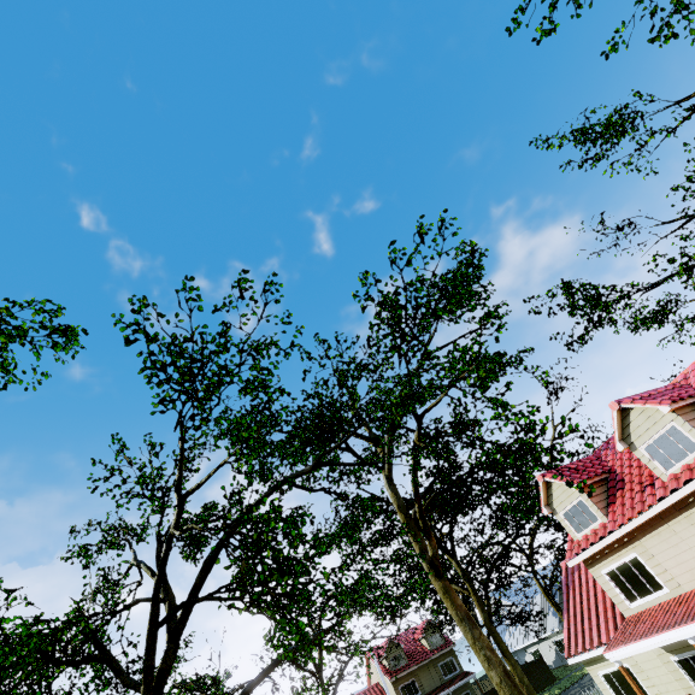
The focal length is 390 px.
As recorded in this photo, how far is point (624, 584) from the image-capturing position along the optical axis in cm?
1490

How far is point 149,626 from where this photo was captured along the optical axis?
767 cm

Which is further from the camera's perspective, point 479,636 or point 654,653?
point 479,636

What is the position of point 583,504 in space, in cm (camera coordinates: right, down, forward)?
(971, 652, 1604)

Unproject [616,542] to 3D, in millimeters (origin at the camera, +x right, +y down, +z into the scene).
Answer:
(10332, 7586, 14977)

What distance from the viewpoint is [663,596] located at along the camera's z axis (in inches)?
540

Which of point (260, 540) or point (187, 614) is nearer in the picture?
point (187, 614)

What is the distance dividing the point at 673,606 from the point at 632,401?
6.79m

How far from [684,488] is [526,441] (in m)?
5.86

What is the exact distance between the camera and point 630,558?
14.6 meters

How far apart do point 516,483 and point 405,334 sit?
1310 centimetres

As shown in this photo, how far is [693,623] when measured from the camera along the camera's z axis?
1120cm

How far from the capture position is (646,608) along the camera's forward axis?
1423cm

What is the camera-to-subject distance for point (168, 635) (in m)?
8.35

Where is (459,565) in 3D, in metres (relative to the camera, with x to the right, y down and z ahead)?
(8.78, 17.35, 30.17)

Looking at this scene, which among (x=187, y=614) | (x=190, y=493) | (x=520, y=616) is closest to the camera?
(x=190, y=493)

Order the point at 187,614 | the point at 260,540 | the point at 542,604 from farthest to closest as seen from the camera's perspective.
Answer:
the point at 542,604 → the point at 260,540 → the point at 187,614

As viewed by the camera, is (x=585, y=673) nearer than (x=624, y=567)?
No

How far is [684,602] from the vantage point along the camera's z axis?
12.5 m

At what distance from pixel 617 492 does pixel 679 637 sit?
4.99m

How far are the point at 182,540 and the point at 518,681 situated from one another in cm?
2730

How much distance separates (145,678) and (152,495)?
3551 mm

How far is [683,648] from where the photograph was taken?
13.3 meters
